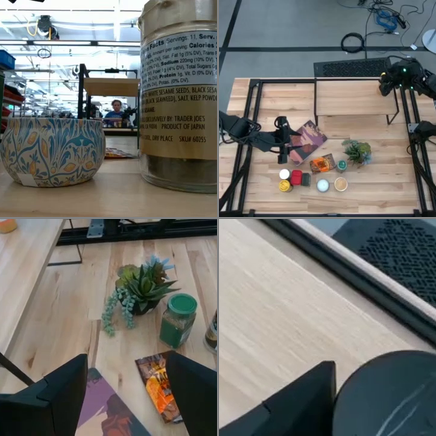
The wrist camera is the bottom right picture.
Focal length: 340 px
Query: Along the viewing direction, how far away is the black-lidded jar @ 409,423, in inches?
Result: about 3.2 in
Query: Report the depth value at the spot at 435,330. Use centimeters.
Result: about 36.3 cm
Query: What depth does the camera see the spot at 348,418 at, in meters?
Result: about 0.084 m
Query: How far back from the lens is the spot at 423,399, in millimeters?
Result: about 82 mm
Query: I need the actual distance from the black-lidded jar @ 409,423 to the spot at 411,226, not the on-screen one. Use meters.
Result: about 0.676 m
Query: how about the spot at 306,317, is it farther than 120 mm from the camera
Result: yep
